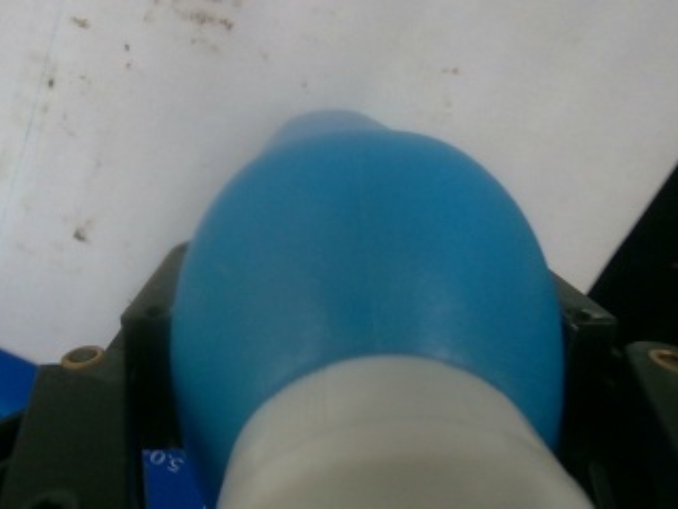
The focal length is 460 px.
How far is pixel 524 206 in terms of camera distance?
0.242 m

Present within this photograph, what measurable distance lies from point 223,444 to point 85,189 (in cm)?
20.2

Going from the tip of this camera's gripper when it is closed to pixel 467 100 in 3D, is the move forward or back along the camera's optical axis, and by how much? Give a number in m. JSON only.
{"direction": "forward", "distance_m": 0.113}

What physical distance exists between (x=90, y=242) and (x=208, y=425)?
7.87 inches

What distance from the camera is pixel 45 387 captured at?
2.52 inches

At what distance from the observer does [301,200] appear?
0.074m

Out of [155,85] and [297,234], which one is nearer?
[297,234]

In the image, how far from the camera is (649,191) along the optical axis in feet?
0.802

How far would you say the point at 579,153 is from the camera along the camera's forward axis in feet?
0.775

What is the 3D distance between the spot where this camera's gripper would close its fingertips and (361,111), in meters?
0.132

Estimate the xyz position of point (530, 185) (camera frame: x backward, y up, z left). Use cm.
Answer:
(-23.9, 3.5, -9.5)

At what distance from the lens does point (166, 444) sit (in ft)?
0.269

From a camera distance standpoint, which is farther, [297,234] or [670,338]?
[670,338]

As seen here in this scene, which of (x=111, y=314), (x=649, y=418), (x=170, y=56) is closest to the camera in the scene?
(x=649, y=418)

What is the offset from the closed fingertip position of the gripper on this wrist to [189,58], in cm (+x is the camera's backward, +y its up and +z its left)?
(-9.9, 9.5, 7.1)

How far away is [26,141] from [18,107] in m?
0.016

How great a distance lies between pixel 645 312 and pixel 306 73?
318 millimetres

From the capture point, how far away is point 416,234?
0.072 meters

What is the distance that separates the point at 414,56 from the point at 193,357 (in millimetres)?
191

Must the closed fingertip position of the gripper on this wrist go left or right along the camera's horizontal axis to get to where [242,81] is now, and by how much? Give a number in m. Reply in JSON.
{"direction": "left", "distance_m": 0.046}

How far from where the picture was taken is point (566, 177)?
23.9cm

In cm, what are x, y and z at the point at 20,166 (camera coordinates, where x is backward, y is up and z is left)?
(-21.9, 4.5, 16.2)

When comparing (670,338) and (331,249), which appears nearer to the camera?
(331,249)

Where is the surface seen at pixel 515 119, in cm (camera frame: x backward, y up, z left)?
(-22.9, 6.5, -8.5)

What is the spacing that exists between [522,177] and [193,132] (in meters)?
0.165

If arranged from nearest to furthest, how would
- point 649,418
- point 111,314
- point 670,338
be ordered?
1. point 649,418
2. point 111,314
3. point 670,338

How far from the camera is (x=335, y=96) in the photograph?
0.723ft
